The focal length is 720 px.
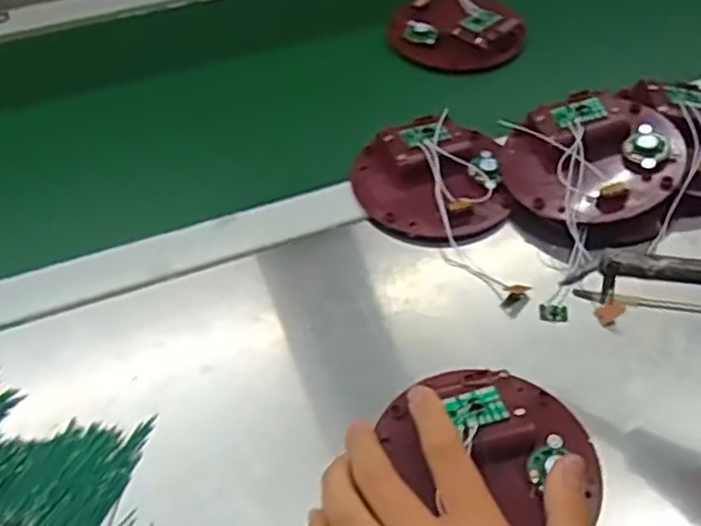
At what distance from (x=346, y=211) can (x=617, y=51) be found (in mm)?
498

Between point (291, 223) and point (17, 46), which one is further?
point (17, 46)

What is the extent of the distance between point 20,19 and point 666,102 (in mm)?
577

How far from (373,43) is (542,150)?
0.31 metres

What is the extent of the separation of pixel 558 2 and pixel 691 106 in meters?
0.30

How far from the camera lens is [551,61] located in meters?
0.86

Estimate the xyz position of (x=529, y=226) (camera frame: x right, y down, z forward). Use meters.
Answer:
(0.127, -0.026, 0.510)

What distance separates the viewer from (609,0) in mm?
788

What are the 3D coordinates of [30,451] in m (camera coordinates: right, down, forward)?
(-0.174, 0.103, 0.389)

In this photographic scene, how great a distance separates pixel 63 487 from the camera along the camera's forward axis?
37.8cm

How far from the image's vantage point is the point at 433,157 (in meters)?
0.52

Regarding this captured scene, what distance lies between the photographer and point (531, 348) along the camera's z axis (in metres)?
0.45

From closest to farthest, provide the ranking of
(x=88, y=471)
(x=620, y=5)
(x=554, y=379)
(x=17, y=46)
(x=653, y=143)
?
(x=88, y=471)
(x=554, y=379)
(x=653, y=143)
(x=17, y=46)
(x=620, y=5)

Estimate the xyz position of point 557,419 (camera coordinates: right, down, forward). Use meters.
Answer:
(0.115, 0.087, 0.392)

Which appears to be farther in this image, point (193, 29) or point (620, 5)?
point (620, 5)

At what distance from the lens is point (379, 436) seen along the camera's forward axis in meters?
0.40

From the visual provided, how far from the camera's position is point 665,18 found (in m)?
0.80

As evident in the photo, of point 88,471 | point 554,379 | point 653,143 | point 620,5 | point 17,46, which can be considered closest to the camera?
point 88,471

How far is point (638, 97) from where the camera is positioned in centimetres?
54.6

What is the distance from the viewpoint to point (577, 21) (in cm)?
81.4

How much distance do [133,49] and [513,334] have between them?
479 mm

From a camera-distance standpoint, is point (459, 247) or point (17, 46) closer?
point (459, 247)

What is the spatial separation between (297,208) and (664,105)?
11.04 inches
